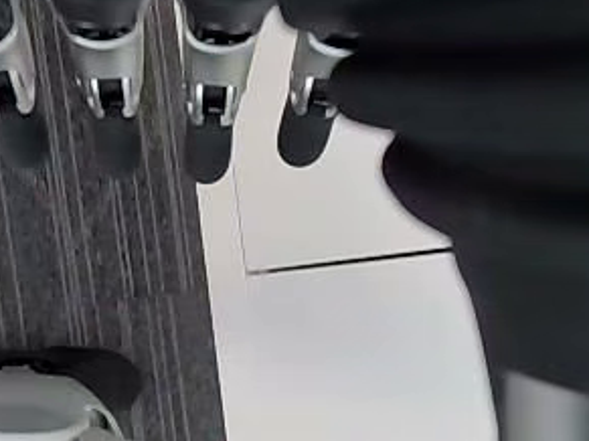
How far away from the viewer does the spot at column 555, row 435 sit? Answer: 70 mm
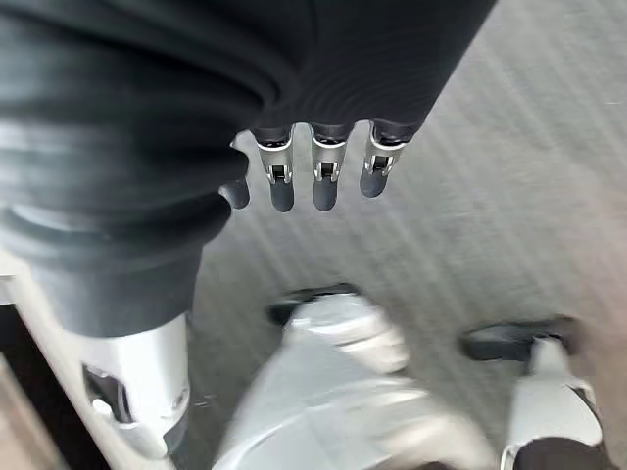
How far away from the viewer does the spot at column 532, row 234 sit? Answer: 582 mm
